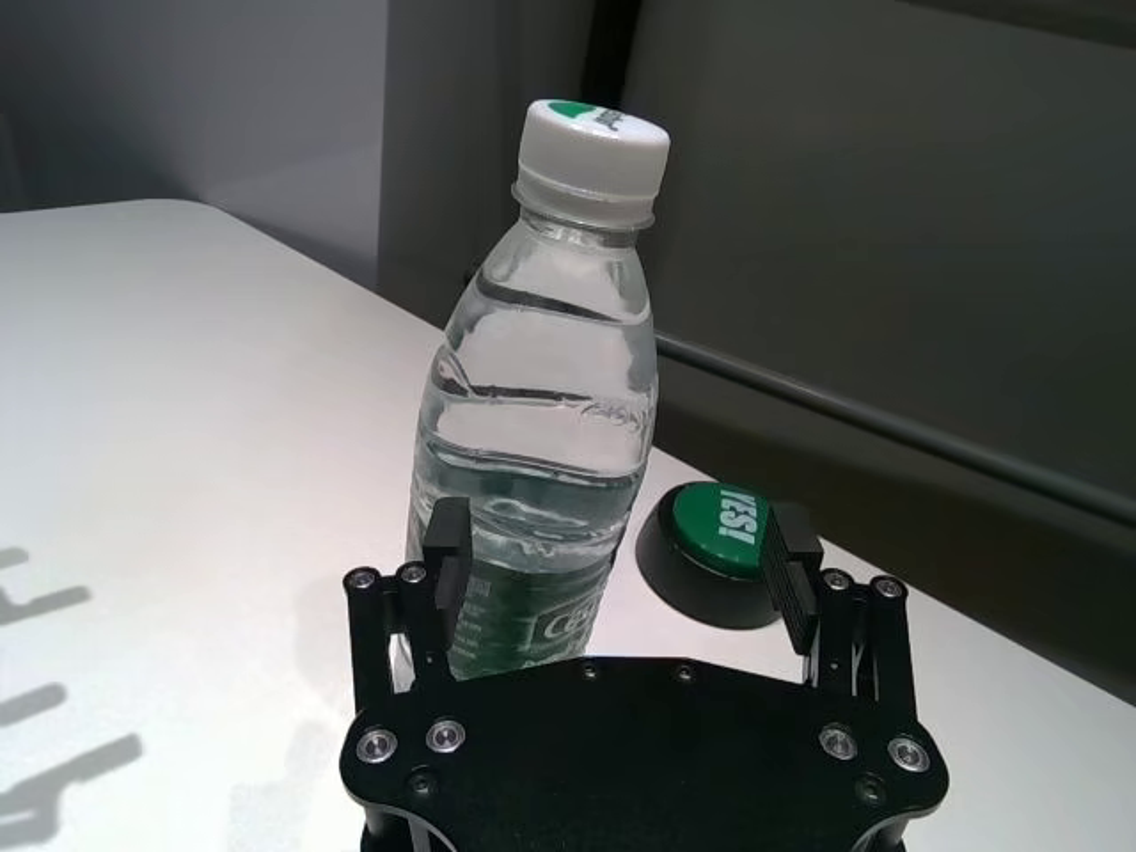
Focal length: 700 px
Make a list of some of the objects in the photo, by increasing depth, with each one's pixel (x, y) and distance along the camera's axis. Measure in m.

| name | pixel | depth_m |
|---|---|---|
| clear plastic water bottle | [538, 403] | 0.158 |
| green push button | [723, 528] | 0.346 |

